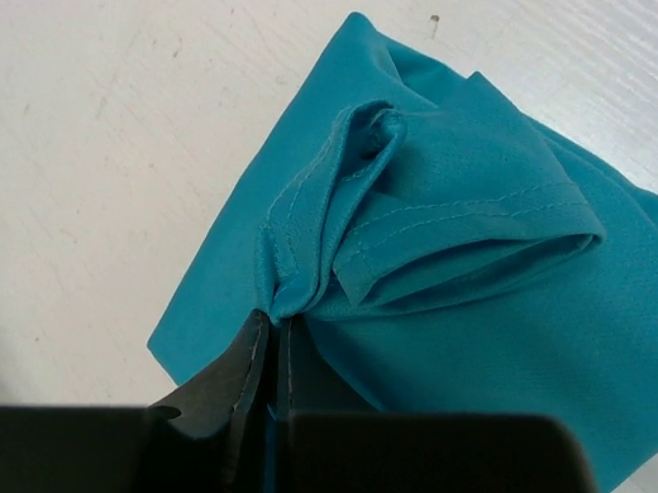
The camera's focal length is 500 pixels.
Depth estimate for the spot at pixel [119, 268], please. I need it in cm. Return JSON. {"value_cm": 28}
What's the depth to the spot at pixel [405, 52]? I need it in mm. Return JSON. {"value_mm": 213}
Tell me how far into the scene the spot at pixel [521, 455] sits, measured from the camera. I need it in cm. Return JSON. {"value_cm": 3}
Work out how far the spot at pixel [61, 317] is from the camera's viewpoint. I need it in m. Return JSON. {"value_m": 0.30}
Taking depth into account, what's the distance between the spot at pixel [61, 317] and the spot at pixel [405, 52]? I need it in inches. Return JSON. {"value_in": 10}
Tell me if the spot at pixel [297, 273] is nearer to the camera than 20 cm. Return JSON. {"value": true}
